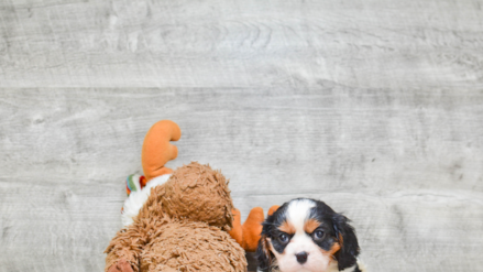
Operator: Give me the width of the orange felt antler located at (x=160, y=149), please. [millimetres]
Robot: roughly 48 millimeters
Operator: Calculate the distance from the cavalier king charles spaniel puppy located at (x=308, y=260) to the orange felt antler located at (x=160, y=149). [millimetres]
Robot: roughly 261 millimeters
